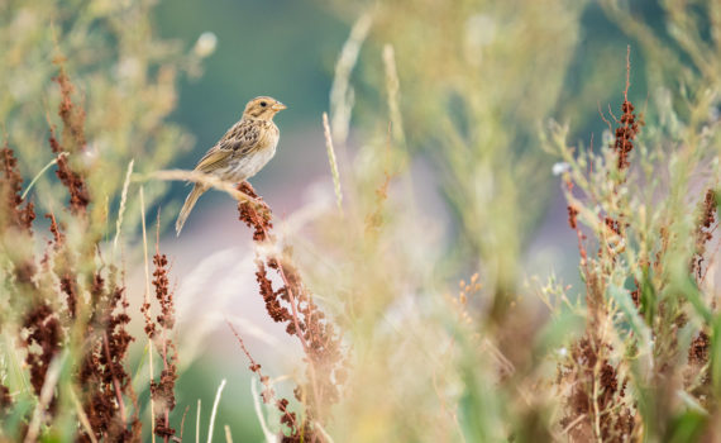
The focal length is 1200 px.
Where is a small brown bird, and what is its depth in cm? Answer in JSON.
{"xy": [239, 149], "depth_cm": 100.0}
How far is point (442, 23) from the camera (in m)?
0.580
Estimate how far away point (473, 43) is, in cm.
54.5
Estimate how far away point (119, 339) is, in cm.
64.5
